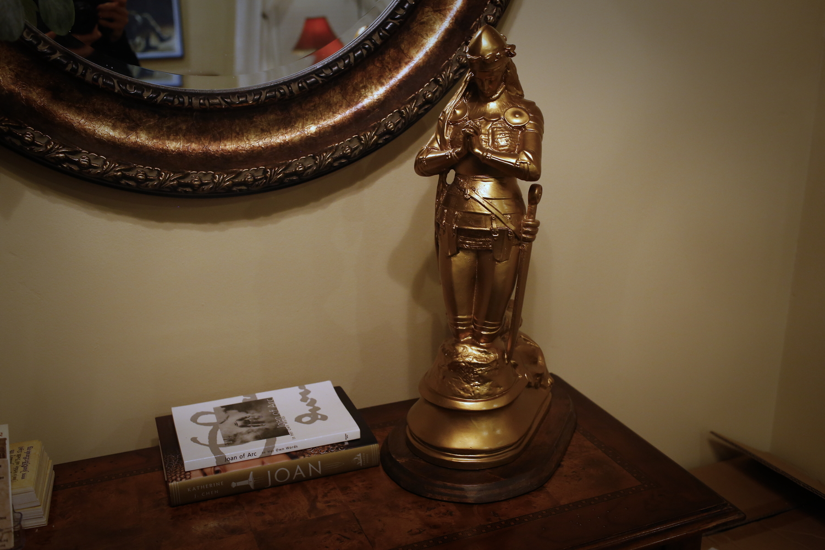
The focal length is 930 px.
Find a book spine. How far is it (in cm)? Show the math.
Location: (271, 474)
Edges: (169, 495), (377, 454)
Apparent span = √((377 - 169)² + (495 - 454)²) = 212 px
True span ≈ 23.9 cm
Depth = focal length × true span / apparent span = 930 × 23.9 / 212 = 104.8 cm
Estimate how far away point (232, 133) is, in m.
1.130
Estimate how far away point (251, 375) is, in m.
1.251
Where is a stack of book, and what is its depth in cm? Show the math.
Location: (262, 442)
Edges: (163, 457), (368, 427)
Apparent span = √((368 - 163)² + (457 - 427)²) = 207 px
True span ≈ 23.8 cm
Depth = focal length × true span / apparent span = 930 × 23.8 / 207 = 106.9 cm
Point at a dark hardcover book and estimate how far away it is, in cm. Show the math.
Location: (262, 467)
Edges: (165, 477), (378, 449)
Apparent span = √((378 - 165)² + (477 - 449)²) = 215 px
True span ≈ 24.2 cm
Depth = focal length × true span / apparent span = 930 × 24.2 / 215 = 104.7 cm
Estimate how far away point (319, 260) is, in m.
1.241
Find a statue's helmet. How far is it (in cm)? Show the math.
Location: (489, 50)
Edges: (467, 54), (515, 46)
Apparent span = √((515 - 467)² + (54 - 46)²) = 49 px
True span ≈ 5.2 cm
Depth = focal length × true span / apparent span = 930 × 5.2 / 49 = 98.7 cm
